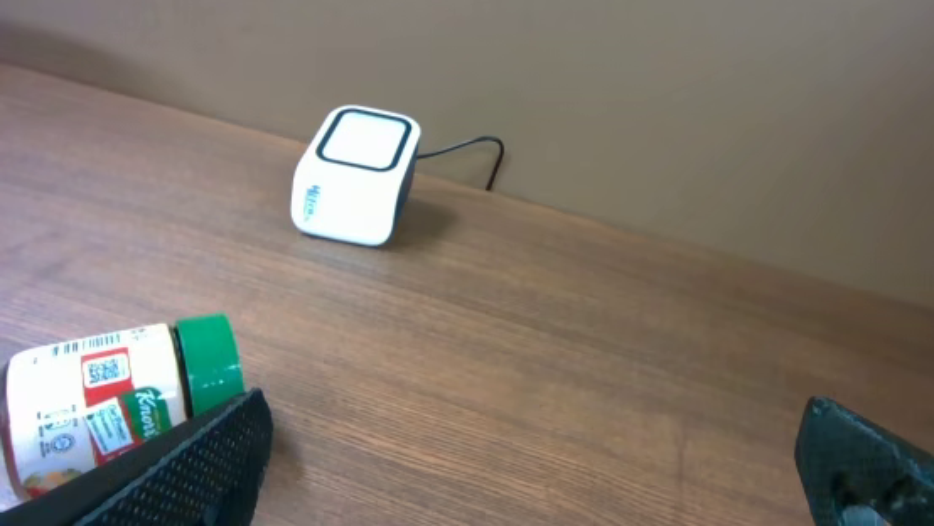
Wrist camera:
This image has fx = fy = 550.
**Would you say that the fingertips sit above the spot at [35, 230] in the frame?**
no

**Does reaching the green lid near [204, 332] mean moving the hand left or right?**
left

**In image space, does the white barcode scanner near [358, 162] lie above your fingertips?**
yes

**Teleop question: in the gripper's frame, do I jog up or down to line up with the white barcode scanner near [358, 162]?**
down

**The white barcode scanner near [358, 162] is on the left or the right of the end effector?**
left

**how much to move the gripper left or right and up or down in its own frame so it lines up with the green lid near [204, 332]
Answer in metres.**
0.156 metres to the left and 0.083 metres down

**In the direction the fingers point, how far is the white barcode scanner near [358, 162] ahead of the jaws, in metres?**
approximately 0.377 metres

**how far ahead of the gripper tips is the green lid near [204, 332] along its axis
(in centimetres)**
approximately 13.8 centimetres

